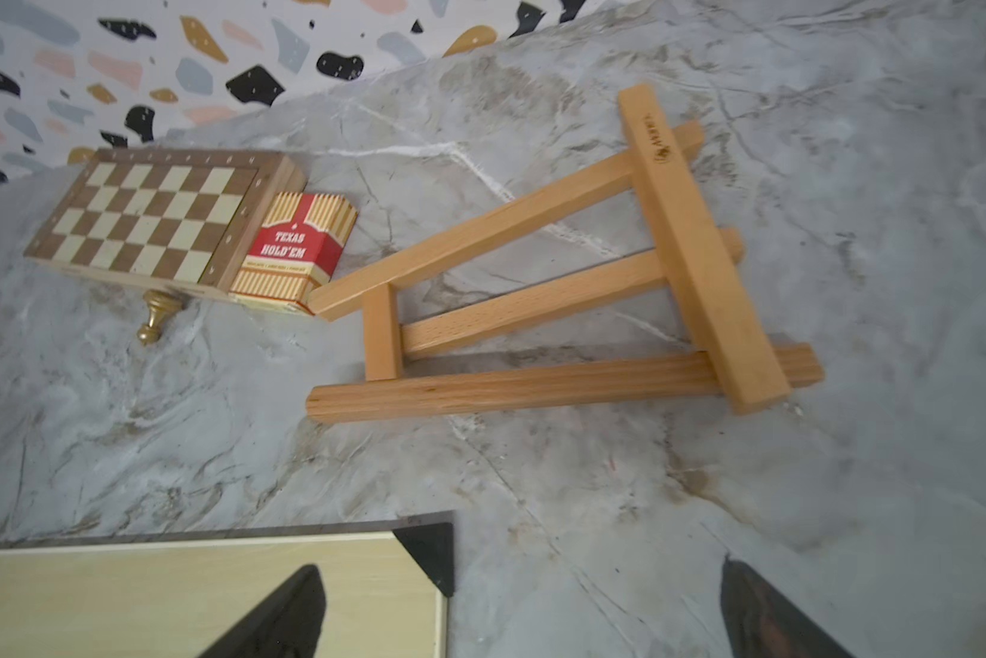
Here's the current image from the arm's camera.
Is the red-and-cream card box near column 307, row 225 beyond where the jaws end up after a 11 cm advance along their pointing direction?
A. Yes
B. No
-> A. Yes
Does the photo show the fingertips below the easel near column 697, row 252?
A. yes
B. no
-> A. yes
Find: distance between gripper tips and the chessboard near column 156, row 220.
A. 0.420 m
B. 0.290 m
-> A. 0.420 m
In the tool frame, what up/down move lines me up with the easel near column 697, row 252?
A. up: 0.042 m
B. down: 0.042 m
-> A. up: 0.042 m
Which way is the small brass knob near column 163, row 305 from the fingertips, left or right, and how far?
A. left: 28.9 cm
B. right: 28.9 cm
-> A. left: 28.9 cm
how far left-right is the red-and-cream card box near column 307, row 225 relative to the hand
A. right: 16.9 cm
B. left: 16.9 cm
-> B. left: 16.9 cm
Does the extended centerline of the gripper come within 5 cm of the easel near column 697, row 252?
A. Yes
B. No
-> B. No
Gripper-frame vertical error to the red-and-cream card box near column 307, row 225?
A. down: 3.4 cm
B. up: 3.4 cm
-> B. up: 3.4 cm
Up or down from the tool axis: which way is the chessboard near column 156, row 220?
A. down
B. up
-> B. up
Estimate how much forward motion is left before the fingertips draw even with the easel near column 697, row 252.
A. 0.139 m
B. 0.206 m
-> A. 0.139 m
